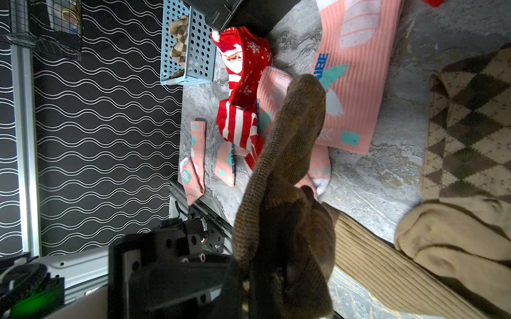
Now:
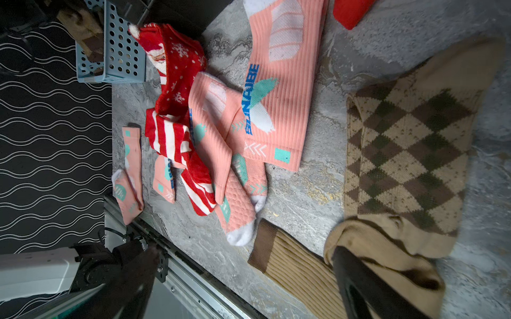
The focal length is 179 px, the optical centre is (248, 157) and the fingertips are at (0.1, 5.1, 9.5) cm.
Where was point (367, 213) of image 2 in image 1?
[453, 196]
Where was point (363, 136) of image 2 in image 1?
[450, 114]
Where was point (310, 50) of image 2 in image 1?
[387, 33]
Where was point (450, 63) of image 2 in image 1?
out of view
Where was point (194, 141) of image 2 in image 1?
[259, 128]
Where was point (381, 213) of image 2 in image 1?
[471, 196]
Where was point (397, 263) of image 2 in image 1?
[493, 251]
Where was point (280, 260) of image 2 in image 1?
[342, 244]
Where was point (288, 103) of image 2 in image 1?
[359, 86]
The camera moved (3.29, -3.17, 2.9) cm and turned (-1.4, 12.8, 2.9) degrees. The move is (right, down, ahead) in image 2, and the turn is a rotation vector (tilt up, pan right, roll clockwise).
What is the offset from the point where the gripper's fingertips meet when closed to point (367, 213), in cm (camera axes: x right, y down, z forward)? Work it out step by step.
In image 1: (453, 196)
Lens distortion: small
With the camera's turn undone = (453, 196) rotated by (1.4, -12.8, -2.9) degrees = (379, 177)
Parallax in y = 177 - 213 = -36 px
Pixels from centre = 177 - 157 = 20 px
Depth = (focal length · move down - pixels from centre · move ahead) / parallax = (179 · (-3.17) - 20 · 2.9) / (-36) = (-567.43 - 58) / (-36) = -625.43 / (-36) = 17.4 cm
Right of the camera ≈ 11.7 cm
Down from the camera ≈ 5.1 cm
From the fingertips = (right, down, depth) - fingertips = (11.7, 5.1, 17.4) - (0.1, 5.1, 9.5) = (11.6, 0.0, 7.9) cm
Between the fingers? no
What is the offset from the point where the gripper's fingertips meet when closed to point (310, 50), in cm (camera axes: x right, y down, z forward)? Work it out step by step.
In image 1: (387, 33)
Lens distortion: small
With the camera's turn undone = (387, 33) rotated by (1.4, -12.8, -2.9) degrees = (328, 38)
Parallax in x = 328 - 310 = 18 px
Pixels from centre = 328 - 248 = 80 px
Depth = (focal length · move right - pixels from centre · move ahead) / parallax = (179 · 3.29 - 80 · 2.9) / 18 = (588.91 - 232) / 18 = 356.91 / 18 = 19.8 cm
Right of the camera ≈ 6.9 cm
Down from the camera ≈ -11.0 cm
From the fingertips = (right, down, depth) - fingertips = (6.9, -11.0, 19.8) - (0.1, 5.1, 9.5) = (6.8, -16.1, 10.3) cm
Between the fingers? no
